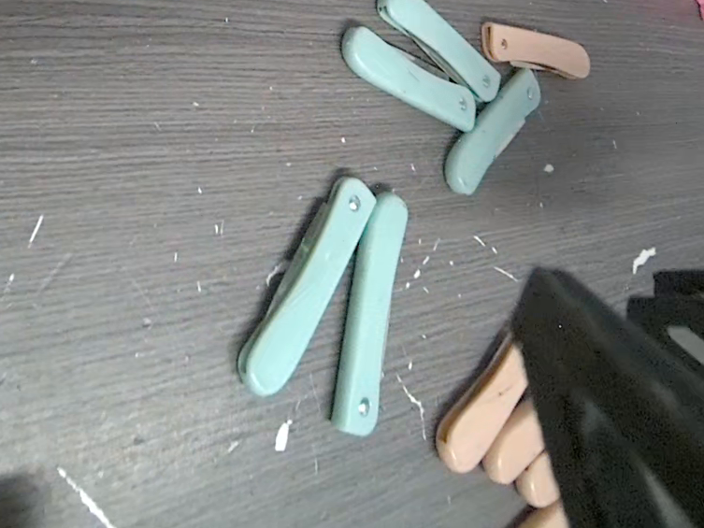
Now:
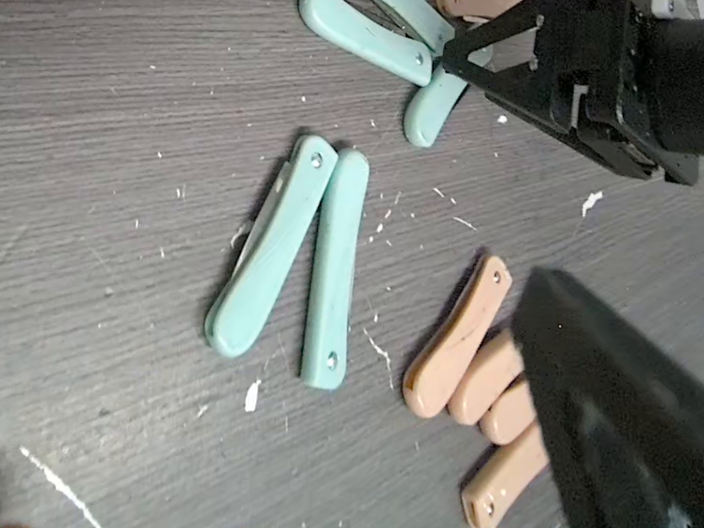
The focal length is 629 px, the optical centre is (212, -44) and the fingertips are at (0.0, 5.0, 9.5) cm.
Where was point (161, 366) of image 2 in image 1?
[194, 399]
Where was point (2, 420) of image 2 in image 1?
[42, 441]
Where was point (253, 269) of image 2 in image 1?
[287, 308]
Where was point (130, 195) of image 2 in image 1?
[170, 229]
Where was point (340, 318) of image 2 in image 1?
[374, 363]
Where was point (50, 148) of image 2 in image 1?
[96, 179]
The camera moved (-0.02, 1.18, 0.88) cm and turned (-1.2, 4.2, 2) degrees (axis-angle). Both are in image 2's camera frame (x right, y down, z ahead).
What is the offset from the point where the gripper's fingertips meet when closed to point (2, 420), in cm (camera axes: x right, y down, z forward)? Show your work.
In image 1: (42, 441)
Lens distortion: small, but non-square pixels can throw off triangulation
Depth ~ 20.8 cm
Right of the camera ~ -7.0 cm
Down from the camera ~ 14.5 cm
From the fingertips = (right, down, depth) - fingertips = (-7.0, 14.5, 20.8) - (0.0, 5.0, 9.5) = (-7.0, 9.5, 11.3) cm
Between the fingers? no
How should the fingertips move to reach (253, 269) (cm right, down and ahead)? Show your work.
In image 1: (287, 308)
Lens distortion: small, but non-square pixels can throw off triangulation
Depth ~ 26.5 cm
Right of the camera ~ 1.7 cm
Down from the camera ~ 12.4 cm
From the fingertips = (right, down, depth) - fingertips = (1.7, 12.4, 26.5) - (0.0, 5.0, 9.5) = (1.7, 7.4, 17.0) cm
Between the fingers? no
